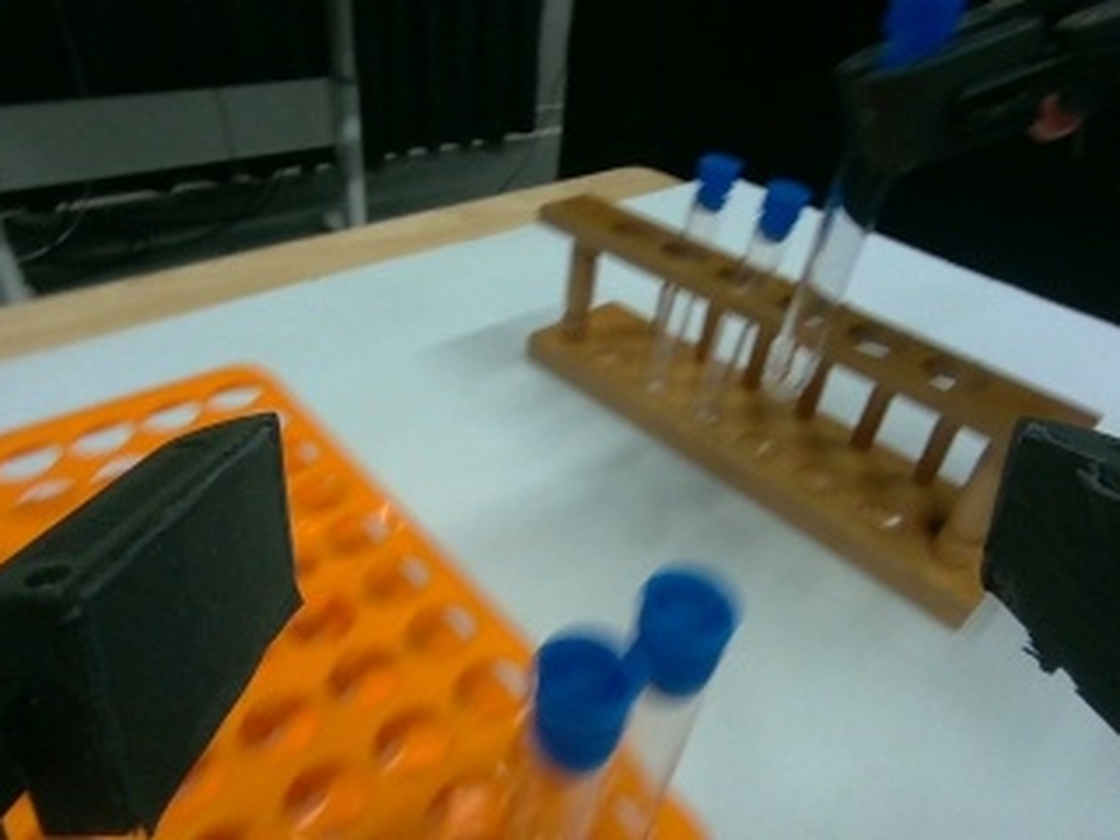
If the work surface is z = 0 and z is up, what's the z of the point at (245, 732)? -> roughly 4.7 centimeters
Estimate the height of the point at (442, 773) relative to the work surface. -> roughly 4.9 centimeters
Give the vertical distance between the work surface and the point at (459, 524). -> roughly 0.0 centimeters
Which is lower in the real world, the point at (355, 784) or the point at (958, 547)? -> the point at (958, 547)
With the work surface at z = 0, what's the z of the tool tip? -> roughly 14.5 centimeters
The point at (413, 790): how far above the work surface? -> roughly 4.9 centimeters
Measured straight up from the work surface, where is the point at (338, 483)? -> roughly 4.7 centimeters
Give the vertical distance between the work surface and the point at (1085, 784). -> roughly 0.0 centimeters
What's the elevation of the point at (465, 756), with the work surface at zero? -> roughly 4.9 centimeters
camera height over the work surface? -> roughly 21.8 centimeters
